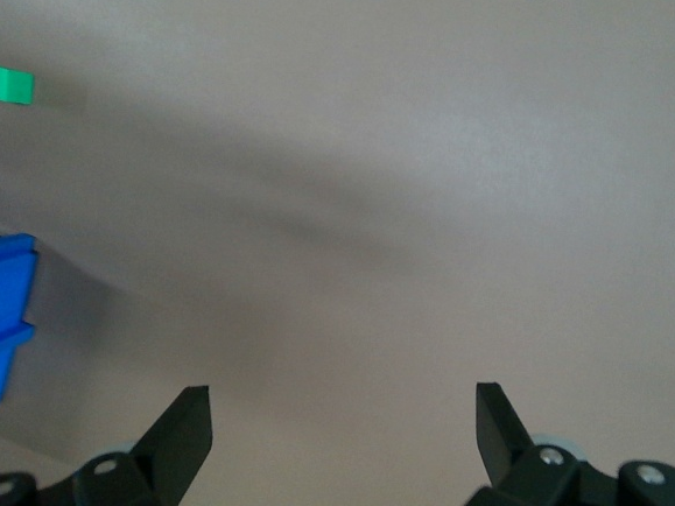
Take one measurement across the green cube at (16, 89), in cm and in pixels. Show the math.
Real size ≈ 3.7 cm
Edge pixels: (16, 70), (16, 103)
Size in pixels = 103 − 70 = 33 px
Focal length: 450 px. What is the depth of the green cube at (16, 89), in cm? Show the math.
Distance = focal length × real size / size in pixels = 450 × 3.7 / 33 = 50.5 cm
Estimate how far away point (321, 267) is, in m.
0.54
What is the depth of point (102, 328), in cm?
57.5
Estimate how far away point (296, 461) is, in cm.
57.6
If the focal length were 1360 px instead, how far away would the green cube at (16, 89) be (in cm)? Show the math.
Distance = focal length × real size / size in pixels = 1360 × 3.7 / 33 = 152.5 cm
